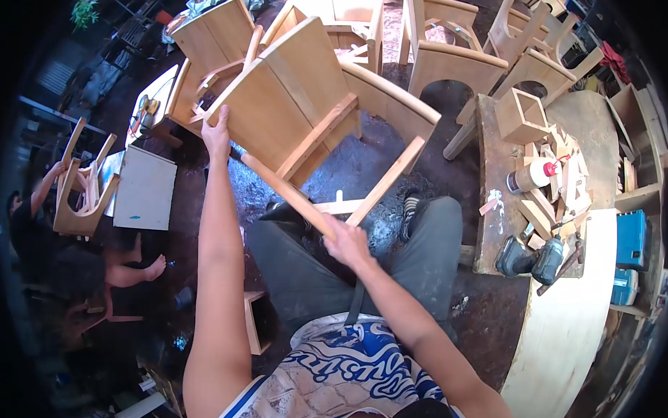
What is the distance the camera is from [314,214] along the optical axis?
1.818 feet

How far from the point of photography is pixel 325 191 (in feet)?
3.857

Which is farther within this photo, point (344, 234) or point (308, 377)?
point (344, 234)

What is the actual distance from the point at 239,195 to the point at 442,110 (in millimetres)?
1363

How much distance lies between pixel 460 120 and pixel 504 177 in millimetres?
659

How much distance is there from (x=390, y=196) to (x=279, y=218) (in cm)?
58.9

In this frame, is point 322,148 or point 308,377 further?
point 322,148

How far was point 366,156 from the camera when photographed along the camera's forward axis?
45.77 inches

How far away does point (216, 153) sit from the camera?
43.4 cm

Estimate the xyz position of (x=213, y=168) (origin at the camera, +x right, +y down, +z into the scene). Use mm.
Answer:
(-256, -88, 420)

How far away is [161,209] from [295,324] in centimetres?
155.7

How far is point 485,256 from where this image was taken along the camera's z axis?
521 millimetres

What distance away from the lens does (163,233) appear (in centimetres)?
136.7

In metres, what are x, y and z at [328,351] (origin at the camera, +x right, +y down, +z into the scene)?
(-0.012, 0.249, 0.334)

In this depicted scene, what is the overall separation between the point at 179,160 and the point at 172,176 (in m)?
0.145

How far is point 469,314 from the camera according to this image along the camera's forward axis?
0.963 meters

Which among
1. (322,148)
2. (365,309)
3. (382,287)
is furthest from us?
(322,148)

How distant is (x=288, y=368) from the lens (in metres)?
0.238

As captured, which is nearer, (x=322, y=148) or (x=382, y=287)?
(x=382, y=287)

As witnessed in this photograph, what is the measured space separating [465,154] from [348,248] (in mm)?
1059

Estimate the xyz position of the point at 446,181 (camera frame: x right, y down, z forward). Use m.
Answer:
(0.603, -0.154, 1.080)

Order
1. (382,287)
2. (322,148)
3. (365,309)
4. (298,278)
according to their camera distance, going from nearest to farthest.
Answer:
(382,287)
(365,309)
(298,278)
(322,148)

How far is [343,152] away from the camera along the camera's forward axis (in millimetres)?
1192
